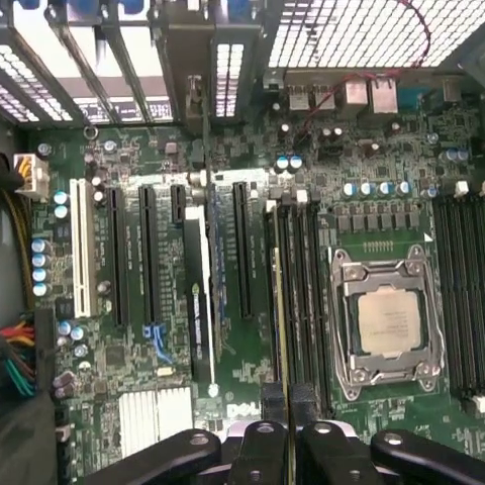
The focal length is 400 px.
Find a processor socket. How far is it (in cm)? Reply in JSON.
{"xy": [388, 323], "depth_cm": 27.2}
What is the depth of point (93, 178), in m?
0.262
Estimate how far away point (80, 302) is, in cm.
24.3
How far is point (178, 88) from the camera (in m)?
0.216
